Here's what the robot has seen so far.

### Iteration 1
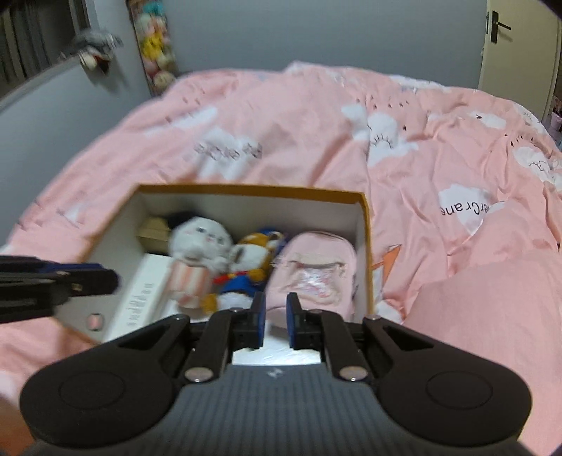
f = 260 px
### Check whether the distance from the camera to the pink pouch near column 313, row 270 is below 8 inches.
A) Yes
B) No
B

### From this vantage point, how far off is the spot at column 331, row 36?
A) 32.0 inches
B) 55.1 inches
B

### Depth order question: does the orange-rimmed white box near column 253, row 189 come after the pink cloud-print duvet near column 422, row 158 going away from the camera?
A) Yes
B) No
B


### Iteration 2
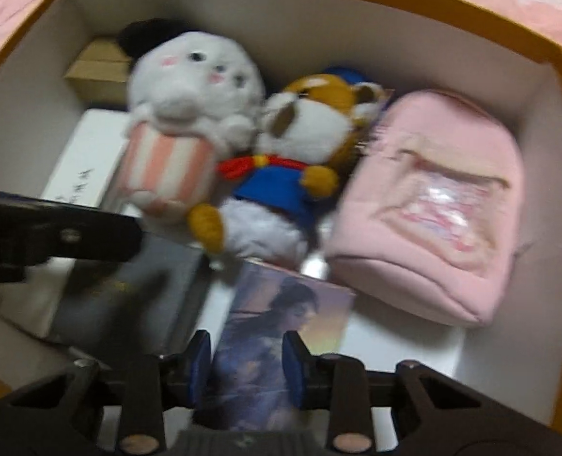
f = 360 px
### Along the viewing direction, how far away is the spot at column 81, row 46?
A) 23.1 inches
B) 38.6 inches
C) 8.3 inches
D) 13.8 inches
C

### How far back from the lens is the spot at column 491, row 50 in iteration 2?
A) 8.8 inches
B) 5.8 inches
B

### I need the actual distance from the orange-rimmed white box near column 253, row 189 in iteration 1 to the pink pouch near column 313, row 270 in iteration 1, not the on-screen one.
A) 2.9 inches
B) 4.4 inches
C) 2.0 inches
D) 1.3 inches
B

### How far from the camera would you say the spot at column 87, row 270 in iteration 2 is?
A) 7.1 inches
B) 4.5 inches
A

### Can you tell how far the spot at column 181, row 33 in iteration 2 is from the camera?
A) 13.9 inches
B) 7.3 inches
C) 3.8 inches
B

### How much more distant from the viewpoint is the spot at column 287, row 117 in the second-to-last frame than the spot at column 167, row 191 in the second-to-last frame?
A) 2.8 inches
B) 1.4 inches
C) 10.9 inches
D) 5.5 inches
D

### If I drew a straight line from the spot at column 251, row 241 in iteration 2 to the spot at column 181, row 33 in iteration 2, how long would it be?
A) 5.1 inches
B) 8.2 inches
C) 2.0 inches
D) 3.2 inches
A

